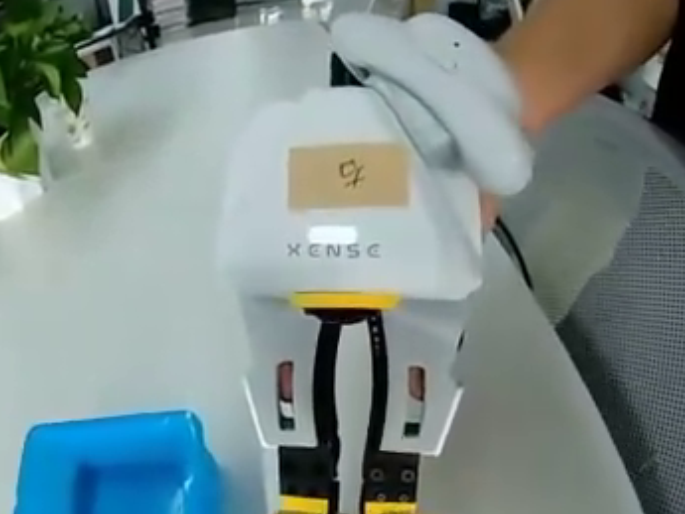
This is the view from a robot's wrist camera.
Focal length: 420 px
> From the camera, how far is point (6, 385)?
Roughly 27.0 cm from the viewpoint.
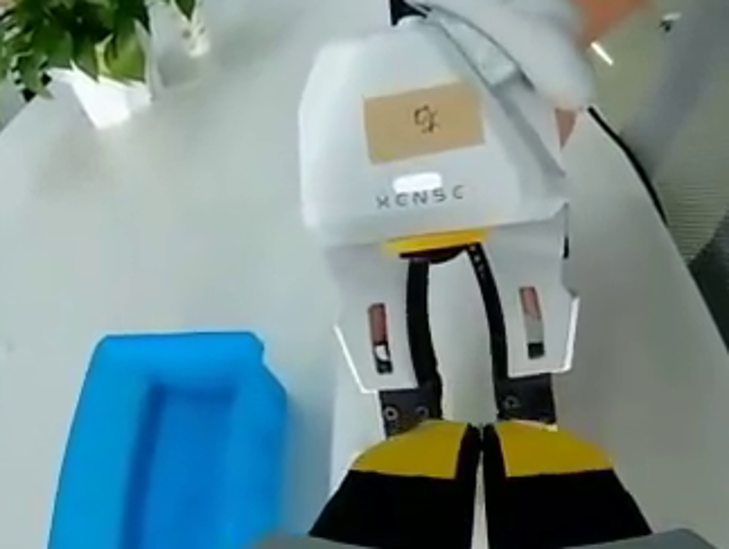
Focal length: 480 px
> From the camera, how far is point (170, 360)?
Roughly 26.7 cm from the viewpoint.
